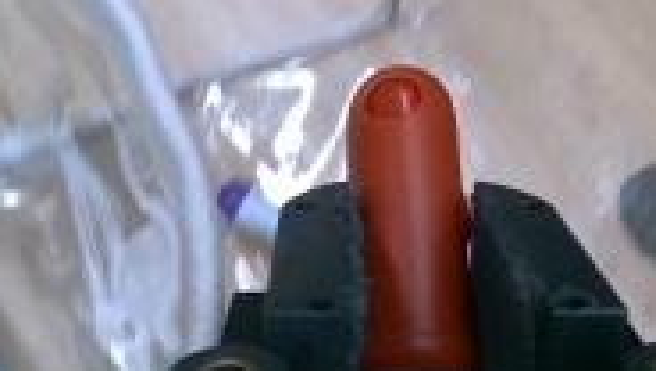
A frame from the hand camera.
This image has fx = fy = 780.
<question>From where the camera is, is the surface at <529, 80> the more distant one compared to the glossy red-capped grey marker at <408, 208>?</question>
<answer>yes</answer>
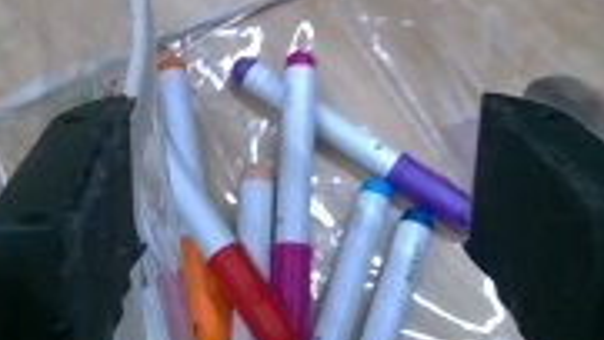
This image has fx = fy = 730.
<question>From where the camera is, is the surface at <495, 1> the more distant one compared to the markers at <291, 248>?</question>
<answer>yes</answer>
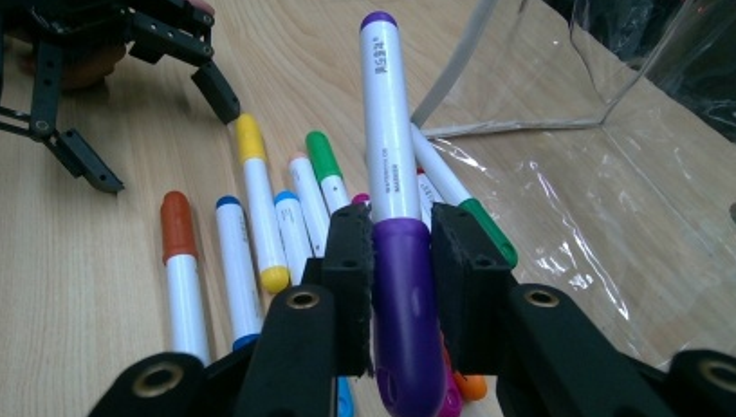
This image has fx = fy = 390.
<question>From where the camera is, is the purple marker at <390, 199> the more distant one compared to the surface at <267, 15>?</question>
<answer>no</answer>
